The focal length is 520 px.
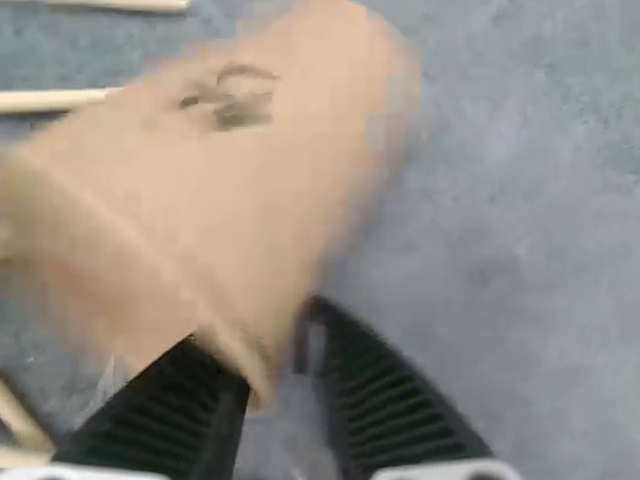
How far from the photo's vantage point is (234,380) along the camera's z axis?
0.336ft

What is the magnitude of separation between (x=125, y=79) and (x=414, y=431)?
134mm

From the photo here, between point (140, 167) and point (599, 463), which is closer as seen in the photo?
point (140, 167)

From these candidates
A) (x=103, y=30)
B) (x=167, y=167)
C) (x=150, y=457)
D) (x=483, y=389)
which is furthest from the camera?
(x=483, y=389)

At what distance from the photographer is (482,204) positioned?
0.19 meters

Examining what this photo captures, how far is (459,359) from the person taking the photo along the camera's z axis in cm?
18.5

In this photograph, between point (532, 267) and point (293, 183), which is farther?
point (532, 267)

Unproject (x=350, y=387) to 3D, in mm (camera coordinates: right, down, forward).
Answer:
(6, 28, 101)

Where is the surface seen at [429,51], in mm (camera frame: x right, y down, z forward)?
(41, -71, 196)

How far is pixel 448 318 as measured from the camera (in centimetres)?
18.5

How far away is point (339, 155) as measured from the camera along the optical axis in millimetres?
131

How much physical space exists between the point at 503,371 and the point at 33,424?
0.491 feet

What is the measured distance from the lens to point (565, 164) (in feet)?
0.68

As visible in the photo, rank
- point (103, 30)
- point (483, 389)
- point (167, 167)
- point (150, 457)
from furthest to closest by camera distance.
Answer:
point (483, 389) → point (103, 30) → point (167, 167) → point (150, 457)

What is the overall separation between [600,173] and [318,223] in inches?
5.76

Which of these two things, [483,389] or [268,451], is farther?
[483,389]

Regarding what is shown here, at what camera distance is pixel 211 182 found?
0.11 m

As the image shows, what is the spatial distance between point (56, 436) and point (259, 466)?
58mm

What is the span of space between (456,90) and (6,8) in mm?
151

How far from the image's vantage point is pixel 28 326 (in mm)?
148

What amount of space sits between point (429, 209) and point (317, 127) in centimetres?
7.5

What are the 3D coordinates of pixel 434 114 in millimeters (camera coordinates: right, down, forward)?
(42, -46, 193)

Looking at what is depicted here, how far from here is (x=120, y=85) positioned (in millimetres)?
162
